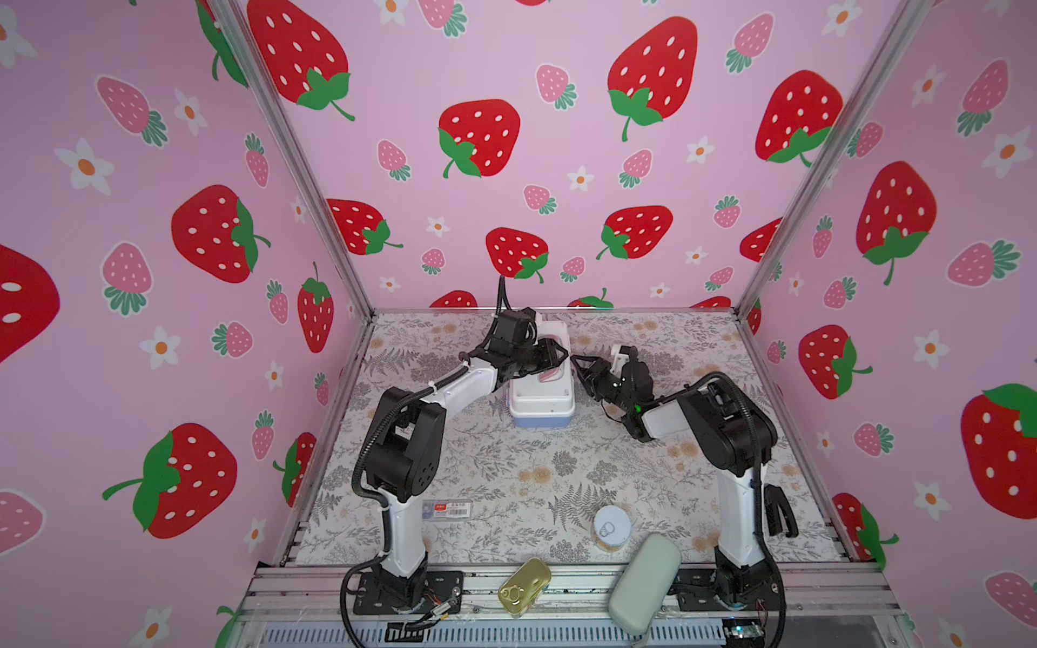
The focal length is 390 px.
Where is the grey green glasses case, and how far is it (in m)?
(641, 589), 0.730 m
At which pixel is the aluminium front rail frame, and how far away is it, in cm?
(288, 605), 75.1 cm
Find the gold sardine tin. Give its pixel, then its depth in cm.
(524, 587), 72.2 cm
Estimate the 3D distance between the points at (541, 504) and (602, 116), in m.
0.854
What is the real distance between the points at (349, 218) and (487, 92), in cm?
47.3
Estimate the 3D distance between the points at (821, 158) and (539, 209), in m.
0.657
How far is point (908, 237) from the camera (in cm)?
71.3
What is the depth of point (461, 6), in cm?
71.3
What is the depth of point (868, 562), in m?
0.807
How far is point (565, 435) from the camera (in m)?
0.972
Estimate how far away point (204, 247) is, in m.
0.660
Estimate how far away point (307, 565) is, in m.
0.796
